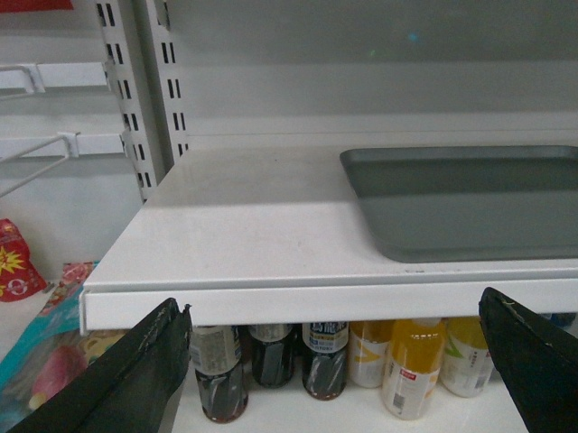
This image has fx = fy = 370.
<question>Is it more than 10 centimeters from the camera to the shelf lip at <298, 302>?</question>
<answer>Yes</answer>
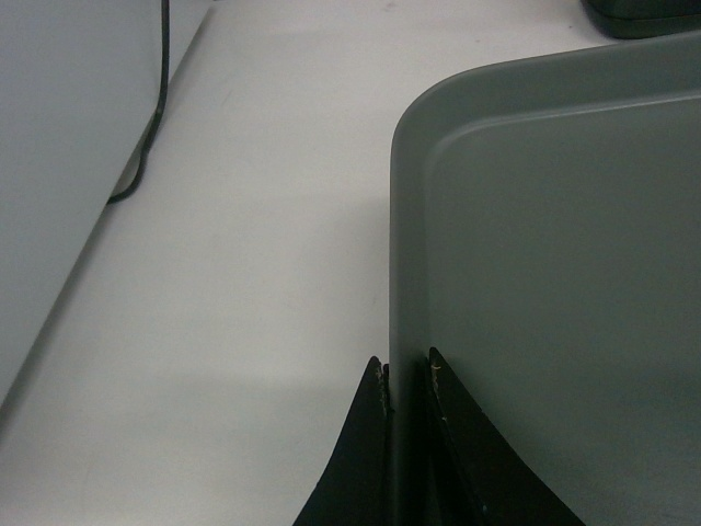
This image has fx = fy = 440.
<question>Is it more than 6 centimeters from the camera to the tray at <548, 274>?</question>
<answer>Yes</answer>
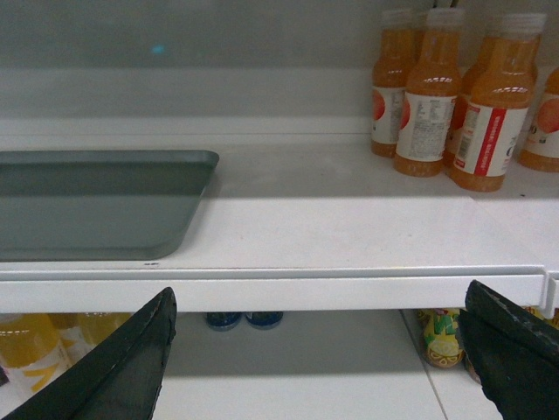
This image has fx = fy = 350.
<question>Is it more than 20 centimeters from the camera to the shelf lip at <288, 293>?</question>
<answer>Yes</answer>
